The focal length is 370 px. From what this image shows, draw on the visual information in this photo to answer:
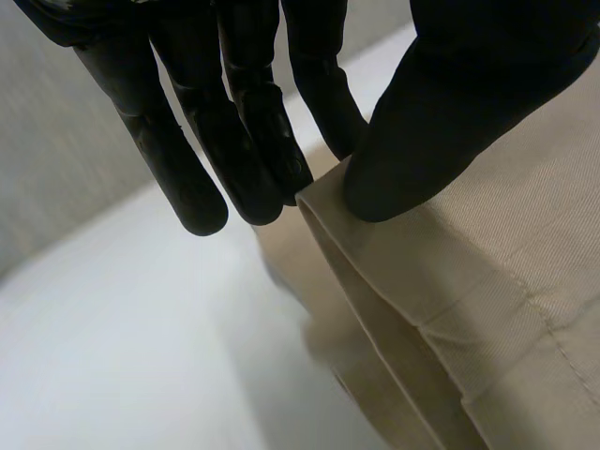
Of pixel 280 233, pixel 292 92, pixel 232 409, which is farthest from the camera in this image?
pixel 292 92

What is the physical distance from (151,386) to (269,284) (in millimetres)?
168

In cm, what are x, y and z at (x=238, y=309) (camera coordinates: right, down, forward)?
(-7.3, 9.6, 43.3)

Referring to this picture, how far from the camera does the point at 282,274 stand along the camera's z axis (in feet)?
1.471

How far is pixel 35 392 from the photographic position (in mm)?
416

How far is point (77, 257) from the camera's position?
59.9cm

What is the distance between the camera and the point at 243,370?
378mm

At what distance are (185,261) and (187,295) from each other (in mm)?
59

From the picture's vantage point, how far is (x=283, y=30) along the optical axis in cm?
70.4

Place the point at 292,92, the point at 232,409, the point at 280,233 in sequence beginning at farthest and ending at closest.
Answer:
the point at 292,92 → the point at 280,233 → the point at 232,409

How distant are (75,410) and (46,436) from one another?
0.033 metres

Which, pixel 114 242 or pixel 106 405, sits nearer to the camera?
pixel 106 405

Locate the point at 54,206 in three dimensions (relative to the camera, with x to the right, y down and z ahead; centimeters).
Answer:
(-43.6, -3.8, 64.7)

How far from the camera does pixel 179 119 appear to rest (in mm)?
686

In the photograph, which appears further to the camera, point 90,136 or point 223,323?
point 90,136

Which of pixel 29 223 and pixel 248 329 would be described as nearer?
pixel 248 329

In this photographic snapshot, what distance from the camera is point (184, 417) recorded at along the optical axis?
0.357 meters

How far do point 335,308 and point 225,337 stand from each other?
127 mm

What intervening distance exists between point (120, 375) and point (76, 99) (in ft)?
1.500

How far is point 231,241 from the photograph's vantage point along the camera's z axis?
0.507m

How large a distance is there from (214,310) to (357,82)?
49.6 centimetres

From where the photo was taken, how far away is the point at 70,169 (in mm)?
636

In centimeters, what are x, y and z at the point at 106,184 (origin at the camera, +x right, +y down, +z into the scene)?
(-35.6, -8.0, 67.0)
